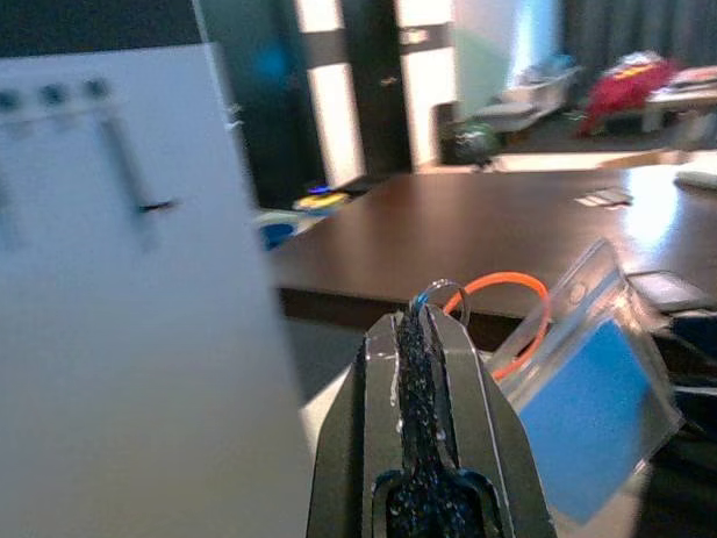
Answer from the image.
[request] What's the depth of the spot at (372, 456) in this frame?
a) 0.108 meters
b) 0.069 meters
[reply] b
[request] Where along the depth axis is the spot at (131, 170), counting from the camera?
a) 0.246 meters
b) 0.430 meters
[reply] b
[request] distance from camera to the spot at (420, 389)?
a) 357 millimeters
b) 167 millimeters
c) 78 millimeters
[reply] c
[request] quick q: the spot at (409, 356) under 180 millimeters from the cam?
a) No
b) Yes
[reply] b
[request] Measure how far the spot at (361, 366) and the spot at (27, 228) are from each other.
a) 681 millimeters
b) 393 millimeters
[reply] b
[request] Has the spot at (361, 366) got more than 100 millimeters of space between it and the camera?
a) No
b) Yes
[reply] a
